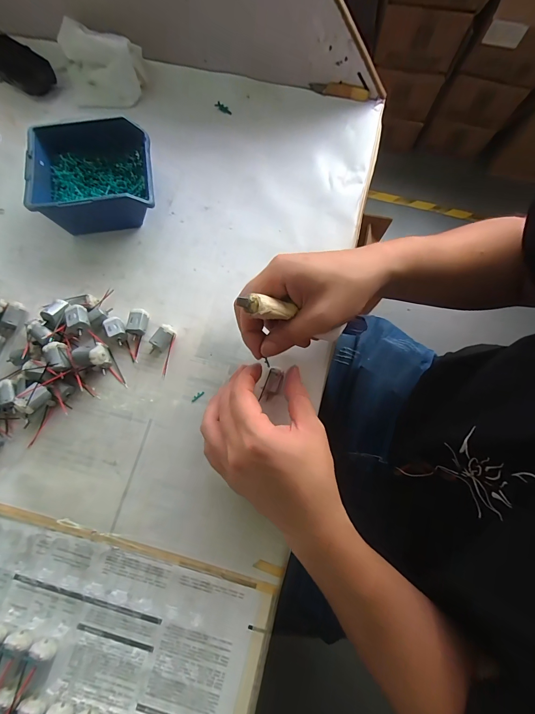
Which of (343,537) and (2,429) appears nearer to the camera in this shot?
(343,537)

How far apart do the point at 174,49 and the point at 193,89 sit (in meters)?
0.055

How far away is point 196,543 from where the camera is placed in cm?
28.6

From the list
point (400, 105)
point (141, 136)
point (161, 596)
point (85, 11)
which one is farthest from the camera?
point (400, 105)

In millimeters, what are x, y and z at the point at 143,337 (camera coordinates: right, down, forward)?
(-134, -21, 342)

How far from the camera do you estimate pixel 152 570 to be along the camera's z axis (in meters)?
0.283

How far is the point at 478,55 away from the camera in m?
1.052

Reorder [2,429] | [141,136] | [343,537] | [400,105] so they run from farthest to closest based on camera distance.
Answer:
1. [400,105]
2. [141,136]
3. [2,429]
4. [343,537]

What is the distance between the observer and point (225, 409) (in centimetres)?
26.4

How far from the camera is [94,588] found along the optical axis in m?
0.276

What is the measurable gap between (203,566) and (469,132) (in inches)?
67.98

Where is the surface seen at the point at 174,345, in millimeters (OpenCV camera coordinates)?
(-101, -13, 341)

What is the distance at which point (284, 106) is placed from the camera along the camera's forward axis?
432 millimetres

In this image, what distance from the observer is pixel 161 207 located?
1.274ft

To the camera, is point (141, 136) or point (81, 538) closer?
point (81, 538)

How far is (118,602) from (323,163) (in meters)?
0.523

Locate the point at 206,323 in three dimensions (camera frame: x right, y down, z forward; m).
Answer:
(-0.067, -0.037, 0.347)

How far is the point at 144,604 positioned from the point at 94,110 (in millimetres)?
582

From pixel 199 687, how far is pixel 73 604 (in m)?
0.127

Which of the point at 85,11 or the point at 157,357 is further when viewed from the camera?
the point at 85,11

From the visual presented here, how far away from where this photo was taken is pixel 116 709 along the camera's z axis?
0.251 metres

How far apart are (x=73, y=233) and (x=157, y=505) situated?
12.64 inches

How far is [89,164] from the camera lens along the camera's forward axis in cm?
36.8
